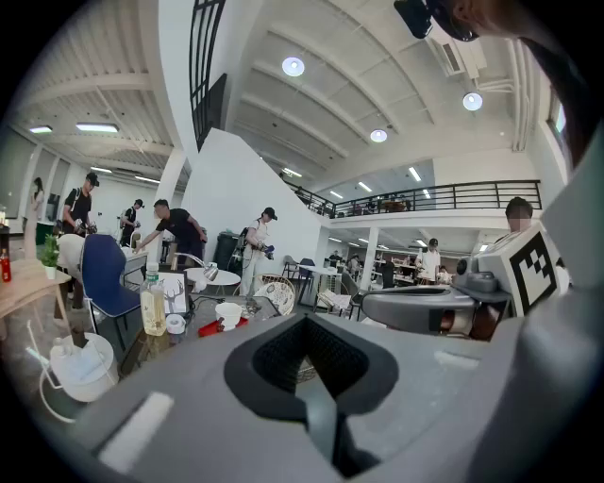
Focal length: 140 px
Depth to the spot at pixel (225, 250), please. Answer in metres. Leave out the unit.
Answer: 2.62
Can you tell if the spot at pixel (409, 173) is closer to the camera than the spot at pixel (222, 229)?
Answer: nope
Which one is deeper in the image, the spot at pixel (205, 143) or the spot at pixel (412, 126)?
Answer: spot at pixel (412, 126)
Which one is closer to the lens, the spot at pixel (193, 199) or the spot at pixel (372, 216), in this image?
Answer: spot at pixel (193, 199)
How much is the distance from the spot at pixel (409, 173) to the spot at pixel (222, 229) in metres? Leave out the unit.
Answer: 6.75
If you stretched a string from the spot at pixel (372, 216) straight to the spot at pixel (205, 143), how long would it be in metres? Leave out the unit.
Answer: 5.43
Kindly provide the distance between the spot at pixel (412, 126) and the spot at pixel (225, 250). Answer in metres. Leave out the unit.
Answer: 6.83
